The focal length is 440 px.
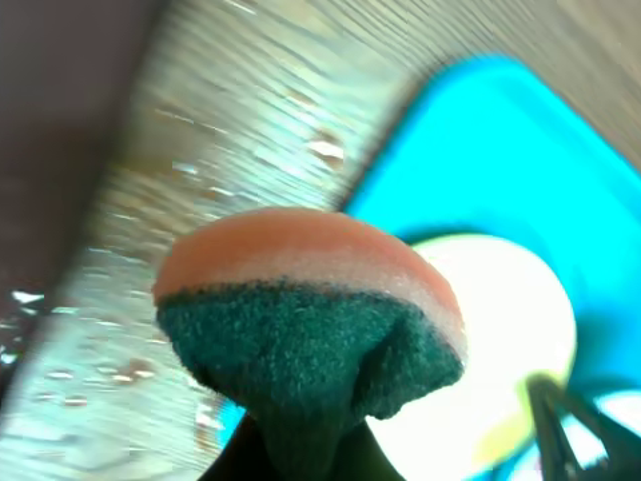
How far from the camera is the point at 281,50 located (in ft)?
0.75

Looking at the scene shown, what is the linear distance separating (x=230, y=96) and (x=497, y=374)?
268 millimetres

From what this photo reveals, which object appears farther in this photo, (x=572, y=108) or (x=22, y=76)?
(x=572, y=108)

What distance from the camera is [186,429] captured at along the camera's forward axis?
0.900 ft

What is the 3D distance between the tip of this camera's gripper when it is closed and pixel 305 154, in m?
0.17

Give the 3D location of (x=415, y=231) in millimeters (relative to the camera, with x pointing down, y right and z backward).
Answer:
(-5, 60, -276)

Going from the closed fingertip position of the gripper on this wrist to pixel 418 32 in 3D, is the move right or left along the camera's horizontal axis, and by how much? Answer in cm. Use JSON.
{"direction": "right", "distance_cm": 6.0}

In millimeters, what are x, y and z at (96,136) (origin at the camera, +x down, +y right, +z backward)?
(-52, -112, -211)

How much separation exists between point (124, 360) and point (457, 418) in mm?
240

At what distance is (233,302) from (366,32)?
217mm

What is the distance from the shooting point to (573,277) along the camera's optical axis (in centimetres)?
32.2

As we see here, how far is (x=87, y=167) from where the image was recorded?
214mm

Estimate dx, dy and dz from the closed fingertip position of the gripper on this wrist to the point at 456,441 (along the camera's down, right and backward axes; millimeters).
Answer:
(119, 108, -237)

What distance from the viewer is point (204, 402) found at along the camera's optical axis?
0.27m

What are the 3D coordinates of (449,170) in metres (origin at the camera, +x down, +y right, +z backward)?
(-0.043, 0.079, -0.270)

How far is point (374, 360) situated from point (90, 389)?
0.786 ft

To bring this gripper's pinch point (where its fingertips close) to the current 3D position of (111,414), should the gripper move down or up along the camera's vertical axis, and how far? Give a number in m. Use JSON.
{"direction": "down", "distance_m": 0.072}

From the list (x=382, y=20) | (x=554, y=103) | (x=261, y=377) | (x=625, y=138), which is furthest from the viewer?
(x=625, y=138)

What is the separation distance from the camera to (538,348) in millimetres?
323

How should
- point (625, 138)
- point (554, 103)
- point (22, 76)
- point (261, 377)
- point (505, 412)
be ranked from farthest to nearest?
point (505, 412) > point (625, 138) > point (554, 103) > point (22, 76) > point (261, 377)

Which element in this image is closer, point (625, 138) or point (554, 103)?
point (554, 103)

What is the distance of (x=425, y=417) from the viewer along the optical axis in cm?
31.8

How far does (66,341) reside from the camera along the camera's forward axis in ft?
0.78

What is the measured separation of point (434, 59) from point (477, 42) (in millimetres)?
29

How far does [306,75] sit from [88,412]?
23.4cm

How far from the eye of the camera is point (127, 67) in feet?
0.68
